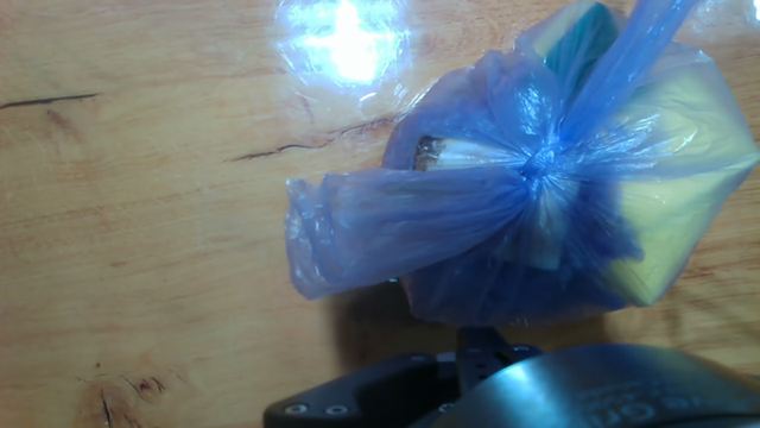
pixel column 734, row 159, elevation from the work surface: 3.8 inches
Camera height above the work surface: 16.2 inches
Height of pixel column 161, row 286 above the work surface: 0.0 inches
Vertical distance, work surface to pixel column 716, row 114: 4.2 inches
